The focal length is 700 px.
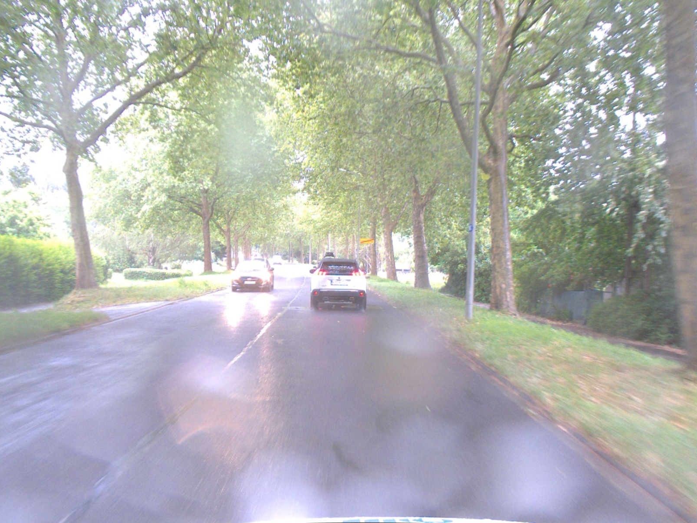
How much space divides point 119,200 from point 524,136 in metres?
35.9

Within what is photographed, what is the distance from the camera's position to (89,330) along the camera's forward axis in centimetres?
1478

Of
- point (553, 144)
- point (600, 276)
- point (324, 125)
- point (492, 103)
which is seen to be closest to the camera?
point (492, 103)

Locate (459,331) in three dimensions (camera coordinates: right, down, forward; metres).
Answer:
(2.22, 1.35, 14.05)

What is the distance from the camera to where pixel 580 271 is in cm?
2911

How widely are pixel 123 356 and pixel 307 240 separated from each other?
422 inches

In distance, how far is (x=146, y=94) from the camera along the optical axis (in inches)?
1079

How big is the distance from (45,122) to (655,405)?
2784 centimetres

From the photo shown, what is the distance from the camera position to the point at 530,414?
7.07 metres

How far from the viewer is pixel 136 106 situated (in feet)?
89.9

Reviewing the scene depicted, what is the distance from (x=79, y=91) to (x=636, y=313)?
21.4 m

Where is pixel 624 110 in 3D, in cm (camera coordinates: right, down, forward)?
(630, -328, 1592)

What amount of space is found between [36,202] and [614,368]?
150ft

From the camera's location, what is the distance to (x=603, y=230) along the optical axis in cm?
2533

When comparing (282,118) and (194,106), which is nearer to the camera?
(194,106)

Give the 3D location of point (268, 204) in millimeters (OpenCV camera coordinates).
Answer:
(-8131, -5528, 72074)

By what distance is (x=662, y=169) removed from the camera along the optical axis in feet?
68.8

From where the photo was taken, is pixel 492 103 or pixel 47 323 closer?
pixel 47 323

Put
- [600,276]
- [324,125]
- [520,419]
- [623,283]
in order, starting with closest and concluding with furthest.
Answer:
[520,419] → [623,283] → [600,276] → [324,125]

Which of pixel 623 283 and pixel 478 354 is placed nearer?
pixel 478 354

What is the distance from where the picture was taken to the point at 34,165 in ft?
93.3

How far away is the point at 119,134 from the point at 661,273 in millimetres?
23339

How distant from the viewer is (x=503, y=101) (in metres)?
21.2
